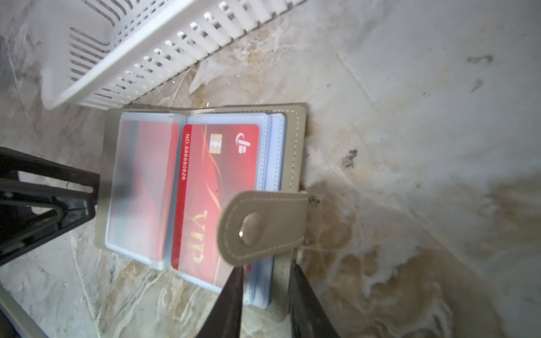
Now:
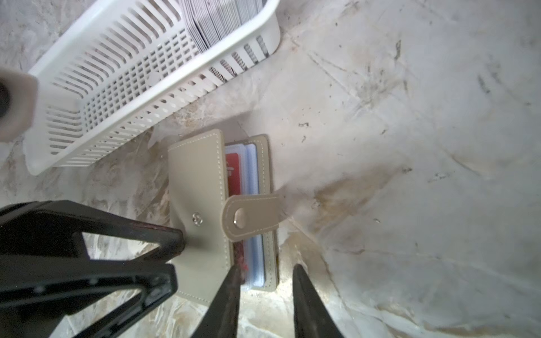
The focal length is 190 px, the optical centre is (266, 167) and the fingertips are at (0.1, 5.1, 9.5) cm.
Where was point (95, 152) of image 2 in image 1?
[122, 91]
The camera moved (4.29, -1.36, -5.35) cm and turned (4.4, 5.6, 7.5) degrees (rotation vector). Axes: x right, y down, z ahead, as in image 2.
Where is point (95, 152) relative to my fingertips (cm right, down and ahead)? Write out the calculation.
In image 1: (122, 91)
Lens distortion: small, but non-square pixels can throw off triangulation
Depth ≈ 18.9 cm
Right of the camera = (x − centre x) × depth ÷ focal length = (95 − 266) × 18.9 ÷ 190 = -17.0 cm
Down from the camera = (y − centre y) × depth ÷ focal length = (152 − 167) × 18.9 ÷ 190 = -1.5 cm
From the fingertips = (right, down, depth) − fingertips = (-17.0, -1.5, 18.9) − (0.1, 5.1, 9.5) = (-17.1, -6.6, 9.4) cm
Between the fingers? no
